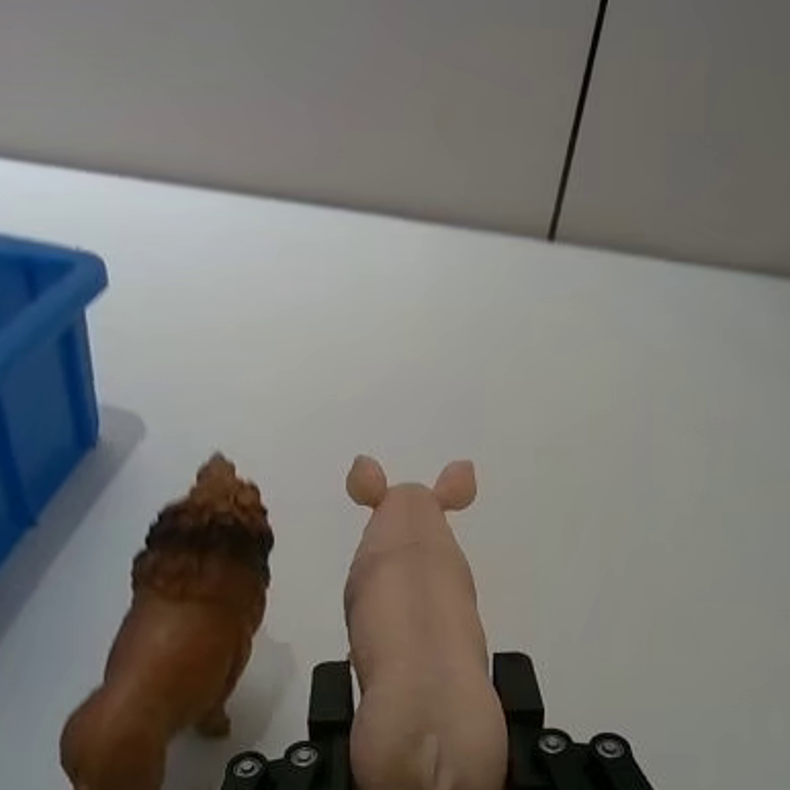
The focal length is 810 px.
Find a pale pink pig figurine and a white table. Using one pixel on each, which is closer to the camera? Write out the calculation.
Pale pink pig figurine: at (414, 643), depth ≈ 15.9 cm
White table: at (772, 502), depth ≈ 33.4 cm
Depths: 15.9 < 33.4
Answer: pale pink pig figurine
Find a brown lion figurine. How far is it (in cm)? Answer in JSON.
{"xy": [168, 674], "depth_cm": 18.1}
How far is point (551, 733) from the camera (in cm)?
15.0
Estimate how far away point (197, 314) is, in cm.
40.8
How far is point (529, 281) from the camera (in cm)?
48.2
